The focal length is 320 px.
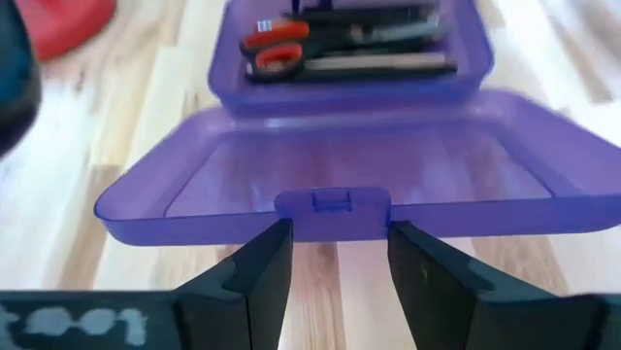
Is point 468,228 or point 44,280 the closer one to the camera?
point 468,228

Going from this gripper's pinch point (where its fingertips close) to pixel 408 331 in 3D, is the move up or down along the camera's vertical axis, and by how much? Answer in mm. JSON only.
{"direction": "down", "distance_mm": 70}

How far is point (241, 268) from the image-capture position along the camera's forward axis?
69mm

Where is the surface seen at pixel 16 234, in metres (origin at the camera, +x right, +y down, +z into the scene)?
(-0.235, 0.045, 0.247)

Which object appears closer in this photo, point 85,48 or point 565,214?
point 565,214

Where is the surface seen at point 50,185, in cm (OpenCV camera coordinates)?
(-22.5, 0.6, 26.7)

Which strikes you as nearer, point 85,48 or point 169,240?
point 169,240

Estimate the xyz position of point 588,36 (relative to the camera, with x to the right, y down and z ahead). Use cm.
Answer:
(24.1, -12.4, 27.2)

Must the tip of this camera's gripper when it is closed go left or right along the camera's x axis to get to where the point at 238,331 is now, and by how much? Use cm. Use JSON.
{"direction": "left", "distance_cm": 2.3}

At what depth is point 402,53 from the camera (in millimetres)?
253

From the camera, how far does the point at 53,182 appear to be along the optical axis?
268mm

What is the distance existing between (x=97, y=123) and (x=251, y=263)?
0.302m

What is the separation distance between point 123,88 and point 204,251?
20.4cm

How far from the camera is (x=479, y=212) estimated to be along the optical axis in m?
0.119

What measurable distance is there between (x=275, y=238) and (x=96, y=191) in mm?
240

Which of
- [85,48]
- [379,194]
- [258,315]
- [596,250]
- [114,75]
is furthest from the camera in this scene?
[85,48]

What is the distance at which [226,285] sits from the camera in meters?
0.062

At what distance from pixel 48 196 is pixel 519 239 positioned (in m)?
0.362

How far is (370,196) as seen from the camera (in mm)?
111

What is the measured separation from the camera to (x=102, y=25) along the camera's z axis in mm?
368

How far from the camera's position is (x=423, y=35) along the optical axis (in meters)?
0.249

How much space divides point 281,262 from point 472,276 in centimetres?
4.6

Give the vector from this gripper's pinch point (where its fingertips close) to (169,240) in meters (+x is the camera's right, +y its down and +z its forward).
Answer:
(-0.074, 0.008, 0.029)

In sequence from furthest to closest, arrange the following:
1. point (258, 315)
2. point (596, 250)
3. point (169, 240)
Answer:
point (596, 250) → point (169, 240) → point (258, 315)

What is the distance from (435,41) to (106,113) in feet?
1.003

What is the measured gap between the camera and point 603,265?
7.38 inches

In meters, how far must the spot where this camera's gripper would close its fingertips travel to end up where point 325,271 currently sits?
0.104
